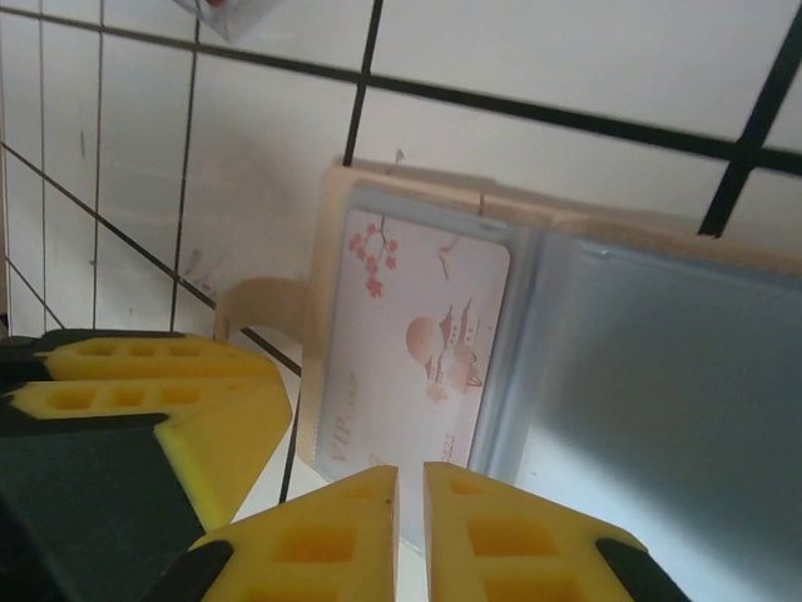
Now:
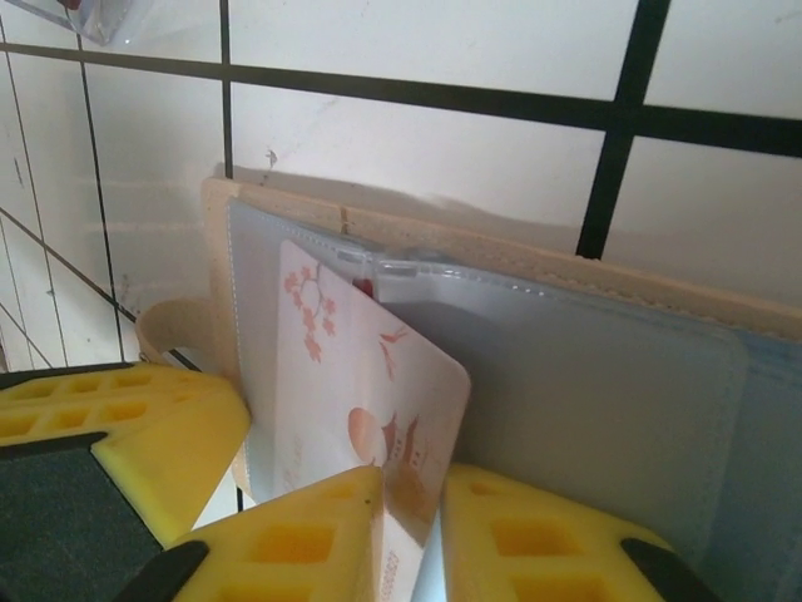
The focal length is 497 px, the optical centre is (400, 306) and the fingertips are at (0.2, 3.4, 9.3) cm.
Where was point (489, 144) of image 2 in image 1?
[620, 161]
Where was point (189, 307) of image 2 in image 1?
[281, 287]
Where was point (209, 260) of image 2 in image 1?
[315, 241]
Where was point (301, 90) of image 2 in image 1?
[442, 102]
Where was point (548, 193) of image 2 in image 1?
[673, 198]
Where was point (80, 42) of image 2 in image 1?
[199, 35]
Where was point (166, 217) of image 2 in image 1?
[262, 199]
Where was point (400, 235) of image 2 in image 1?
[536, 218]
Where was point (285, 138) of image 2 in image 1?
[416, 139]
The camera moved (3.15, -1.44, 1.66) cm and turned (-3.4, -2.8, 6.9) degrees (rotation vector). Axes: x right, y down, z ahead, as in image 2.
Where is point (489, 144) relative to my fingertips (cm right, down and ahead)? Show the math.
Match in image 1: (620, 161)
Lens distortion: small
Corrected for the turn = (620, 161) rotated by (3.4, 2.8, -6.9) degrees = (633, 96)
Shift in x = 633 - 489 = 144 px
Pixels from centre = 633 - 400 = 233 px
Depth = (focal length · move right - pixels from centre · move ahead) / shift = (497 · 3.15 - 233 · 1.66) / 144 = (1565.55 - 386.78) / 144 = 1178.77 / 144 = 8.2 cm
Right of the camera = (x - centre x) · depth / focal length = (489 - 400) · 8.2 / 497 = 1.5 cm
Down from the camera = (y - centre y) · depth / focal length = (144 - 306) · 8.2 / 497 = -2.7 cm
From the fingertips = (right, down, depth) - fingertips = (1.5, -2.7, 8.2) - (0.2, 3.4, 9.3) = (1.3, -6.1, -1.1) cm
Between the fingers? no
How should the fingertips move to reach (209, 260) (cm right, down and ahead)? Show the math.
Match in image 1: (315, 241)
Lens distortion: small
Corrected for the turn = (315, 241) rotated by (3.4, 2.8, -6.9) degrees = (330, 221)
Shift in x = 330 - 209 = 121 px
Pixels from centre = 330 - 400 = -70 px
Depth = (focal length · move right - pixels from centre · move ahead) / shift = (497 · 3.15 - (-70) · 1.66) / 121 = (1565.55 - (-116.2)) / 121 = 1681.75 / 121 = 13.9 cm
Right of the camera = (x - centre x) · depth / focal length = (209 - 400) · 13.9 / 497 = -5.3 cm
Down from the camera = (y - centre y) · depth / focal length = (260 - 306) · 13.9 / 497 = -1.3 cm
From the fingertips = (right, down, depth) - fingertips = (-5.3, -1.3, 13.9) - (0.2, 3.4, 9.3) = (-5.5, -4.7, 4.6) cm
Between the fingers? no
